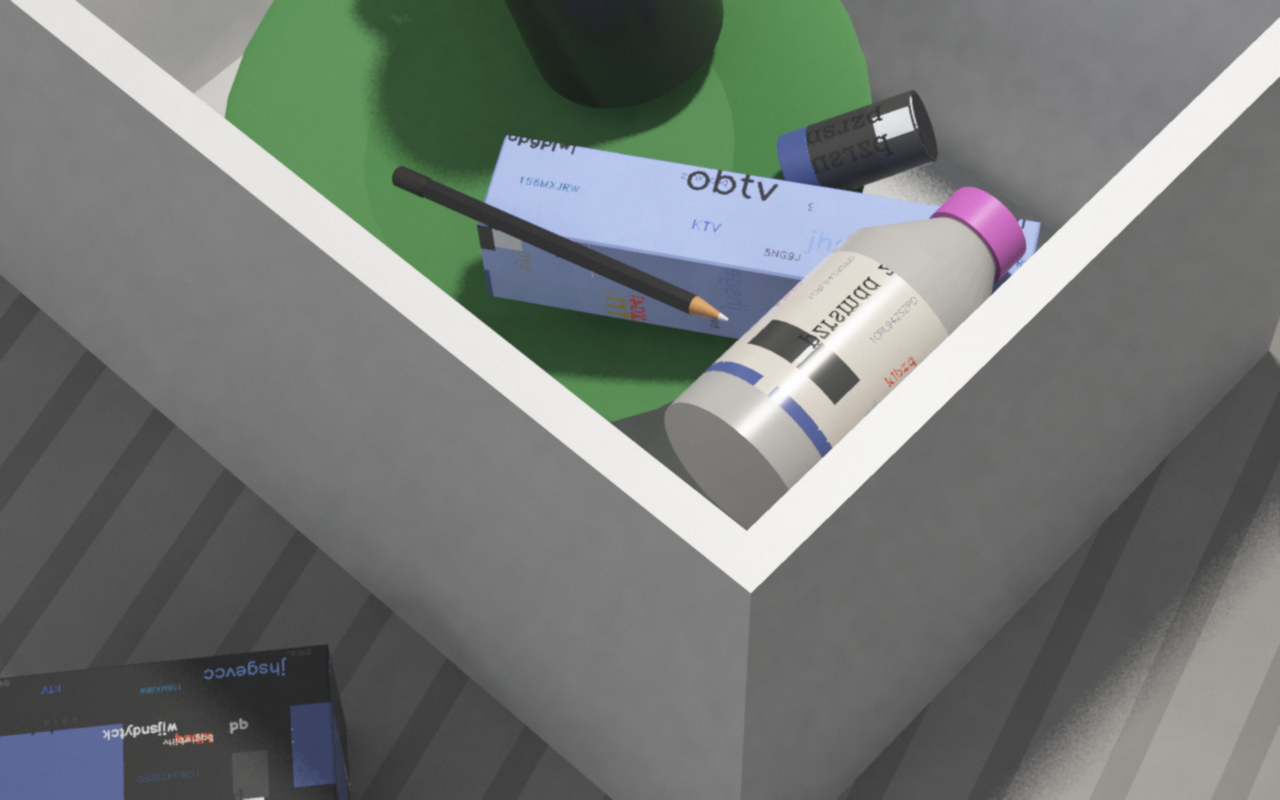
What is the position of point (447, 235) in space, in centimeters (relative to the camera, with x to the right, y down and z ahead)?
(-6.9, -5.9, 100.7)

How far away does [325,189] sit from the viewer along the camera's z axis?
1014 millimetres

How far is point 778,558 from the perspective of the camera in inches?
29.75

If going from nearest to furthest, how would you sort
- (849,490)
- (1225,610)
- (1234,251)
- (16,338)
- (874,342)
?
(849,490) < (874,342) < (1234,251) < (1225,610) < (16,338)

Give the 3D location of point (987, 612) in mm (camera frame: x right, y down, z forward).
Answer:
(119, 73, 962)

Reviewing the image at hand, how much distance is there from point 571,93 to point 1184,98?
0.216 meters

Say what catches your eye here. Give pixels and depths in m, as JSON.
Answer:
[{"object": "bottle", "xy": [837, 349], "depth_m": 0.847}]

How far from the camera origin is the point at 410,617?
0.986 metres

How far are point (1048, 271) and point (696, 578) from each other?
0.137 meters

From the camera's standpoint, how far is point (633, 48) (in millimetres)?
978

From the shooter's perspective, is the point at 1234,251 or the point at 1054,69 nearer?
the point at 1234,251

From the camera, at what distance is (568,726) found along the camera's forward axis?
93.9 centimetres

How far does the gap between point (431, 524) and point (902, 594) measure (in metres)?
0.154

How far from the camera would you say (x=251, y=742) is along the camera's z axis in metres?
0.901

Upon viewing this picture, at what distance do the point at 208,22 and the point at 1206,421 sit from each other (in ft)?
1.356

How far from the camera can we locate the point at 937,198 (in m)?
1.087

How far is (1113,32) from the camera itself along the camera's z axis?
96.9 centimetres

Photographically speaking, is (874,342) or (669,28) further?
(669,28)
